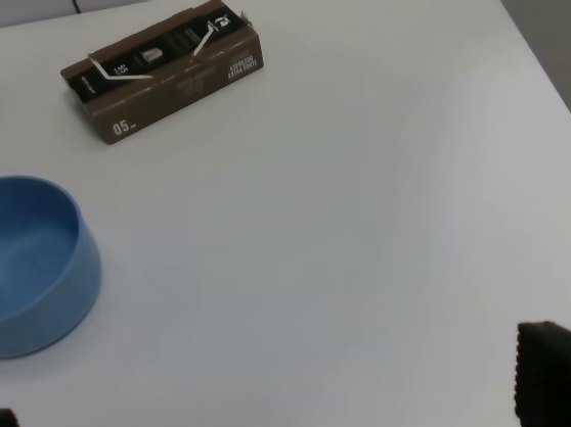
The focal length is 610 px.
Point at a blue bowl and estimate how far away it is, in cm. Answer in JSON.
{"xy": [36, 261], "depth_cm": 41.7}
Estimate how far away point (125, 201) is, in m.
0.456
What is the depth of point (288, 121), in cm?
49.9
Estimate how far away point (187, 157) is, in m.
0.480
